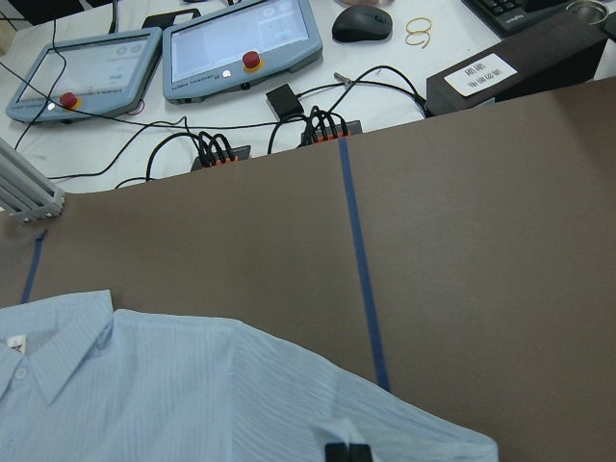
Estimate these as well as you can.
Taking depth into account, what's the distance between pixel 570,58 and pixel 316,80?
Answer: 15.0 inches.
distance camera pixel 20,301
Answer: 20.8 inches.
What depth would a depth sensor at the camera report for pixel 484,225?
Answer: 17.6 inches.
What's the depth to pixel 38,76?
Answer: 36.2 inches.
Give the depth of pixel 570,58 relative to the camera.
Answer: 23.1 inches.
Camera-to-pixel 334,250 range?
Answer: 18.5 inches.
